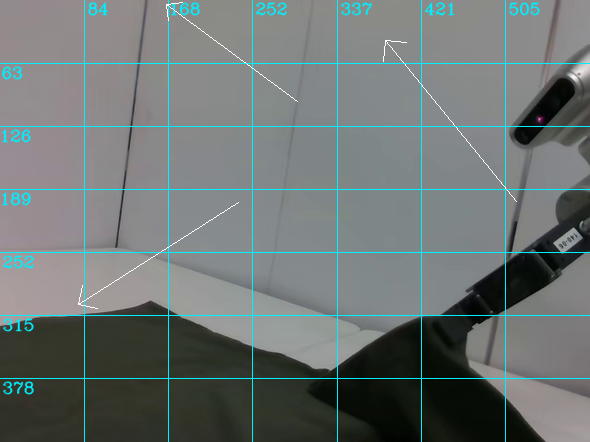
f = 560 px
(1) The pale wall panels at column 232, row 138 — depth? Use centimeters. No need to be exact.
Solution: Approximately 106cm
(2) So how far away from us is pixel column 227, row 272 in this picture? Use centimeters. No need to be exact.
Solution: Approximately 107cm
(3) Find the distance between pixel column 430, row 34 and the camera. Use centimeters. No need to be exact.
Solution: Approximately 86cm
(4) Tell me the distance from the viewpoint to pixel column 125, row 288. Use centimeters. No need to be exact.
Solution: Approximately 88cm
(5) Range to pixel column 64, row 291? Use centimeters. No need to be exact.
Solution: Approximately 81cm
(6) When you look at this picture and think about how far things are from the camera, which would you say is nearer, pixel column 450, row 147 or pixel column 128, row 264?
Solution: Pixel column 450, row 147
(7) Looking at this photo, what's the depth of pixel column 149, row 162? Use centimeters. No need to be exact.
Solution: Approximately 117cm
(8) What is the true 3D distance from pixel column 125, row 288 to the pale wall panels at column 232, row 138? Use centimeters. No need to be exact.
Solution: Approximately 35cm
